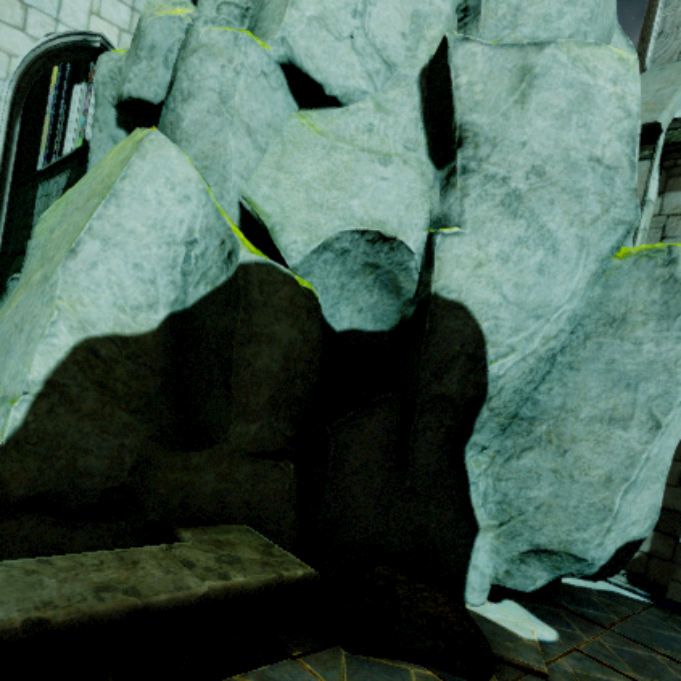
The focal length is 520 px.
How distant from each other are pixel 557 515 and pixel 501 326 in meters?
1.98

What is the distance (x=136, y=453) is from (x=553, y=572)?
425 centimetres

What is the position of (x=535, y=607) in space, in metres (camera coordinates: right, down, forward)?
(2.17, 3.03, 5.82)

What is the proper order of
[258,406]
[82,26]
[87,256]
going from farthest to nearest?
[82,26], [258,406], [87,256]

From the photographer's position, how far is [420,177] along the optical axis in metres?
5.28

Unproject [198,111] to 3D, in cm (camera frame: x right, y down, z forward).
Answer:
(-129, -203, 470)

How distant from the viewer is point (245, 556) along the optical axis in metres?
3.62

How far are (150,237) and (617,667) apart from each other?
571cm

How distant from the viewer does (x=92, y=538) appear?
3673mm

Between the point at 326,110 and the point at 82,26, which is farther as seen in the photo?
the point at 82,26

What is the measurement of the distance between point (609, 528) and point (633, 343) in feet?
5.83

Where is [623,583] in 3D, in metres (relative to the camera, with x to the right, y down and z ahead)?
(3.79, 3.32, 7.16)

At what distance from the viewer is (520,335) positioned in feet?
17.0

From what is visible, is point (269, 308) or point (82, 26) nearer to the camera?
point (269, 308)

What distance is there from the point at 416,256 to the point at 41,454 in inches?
145

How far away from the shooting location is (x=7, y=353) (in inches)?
153

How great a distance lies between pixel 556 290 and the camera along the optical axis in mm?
5229

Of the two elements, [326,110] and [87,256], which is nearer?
[87,256]

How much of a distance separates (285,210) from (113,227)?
1576 millimetres

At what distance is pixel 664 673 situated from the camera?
193 inches

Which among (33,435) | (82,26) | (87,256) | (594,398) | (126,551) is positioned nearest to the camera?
(126,551)

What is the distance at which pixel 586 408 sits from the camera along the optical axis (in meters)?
5.28

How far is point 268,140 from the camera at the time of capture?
16.7ft
